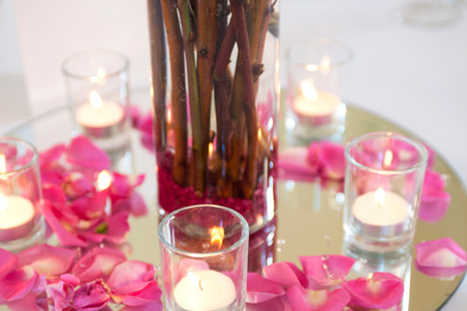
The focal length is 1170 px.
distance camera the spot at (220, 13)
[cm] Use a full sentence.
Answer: The spot at (220, 13) lies at roughly 70.7 centimeters from the camera.
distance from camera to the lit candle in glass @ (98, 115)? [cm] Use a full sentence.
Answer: The lit candle in glass @ (98, 115) sits 92.6 centimeters from the camera.
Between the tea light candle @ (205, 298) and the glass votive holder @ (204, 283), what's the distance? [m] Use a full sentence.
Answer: The tea light candle @ (205, 298) and the glass votive holder @ (204, 283) are 0.009 meters apart.
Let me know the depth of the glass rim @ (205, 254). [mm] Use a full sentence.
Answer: The depth of the glass rim @ (205, 254) is 664 millimeters.
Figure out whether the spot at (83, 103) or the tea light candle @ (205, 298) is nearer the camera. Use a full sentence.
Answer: Comparing how far the tea light candle @ (205, 298) and the spot at (83, 103) are from the camera, the nearer is the tea light candle @ (205, 298).
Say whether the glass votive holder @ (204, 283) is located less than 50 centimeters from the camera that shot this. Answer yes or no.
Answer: No.
